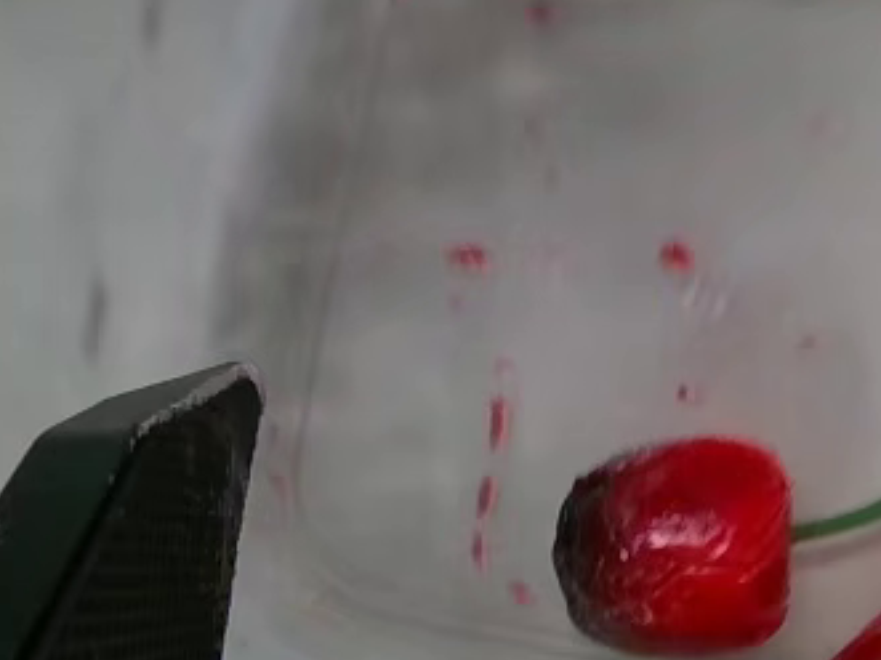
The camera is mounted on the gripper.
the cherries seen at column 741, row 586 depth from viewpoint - 118 millimeters
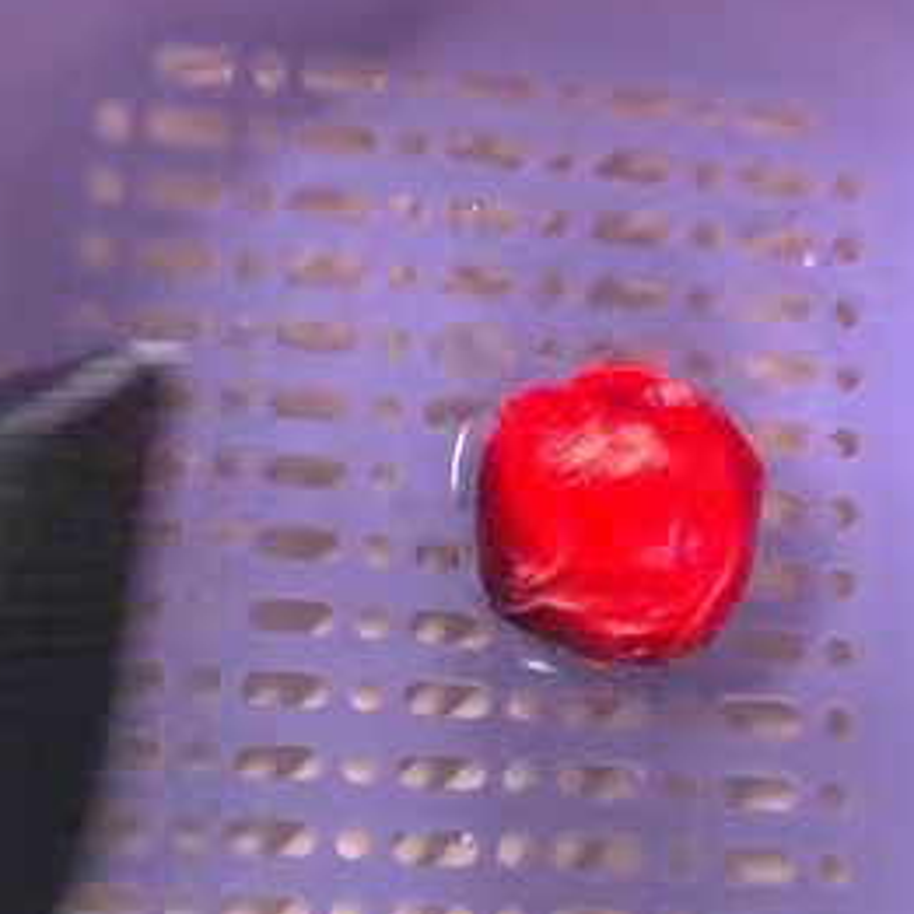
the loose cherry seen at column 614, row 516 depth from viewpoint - 143 millimeters
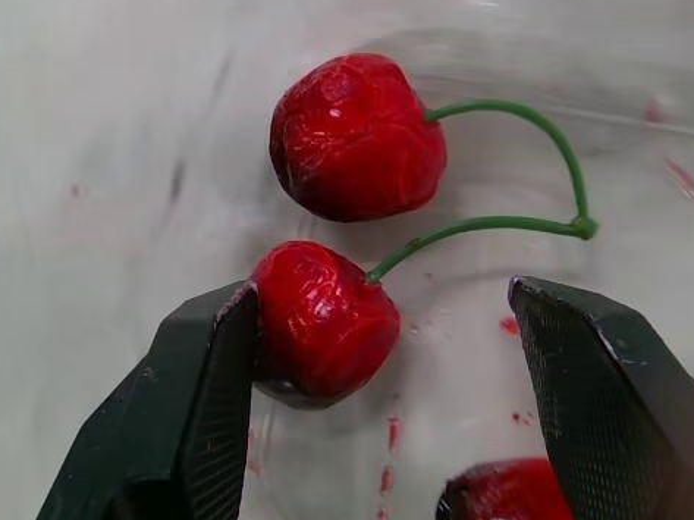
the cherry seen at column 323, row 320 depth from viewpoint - 100 millimeters
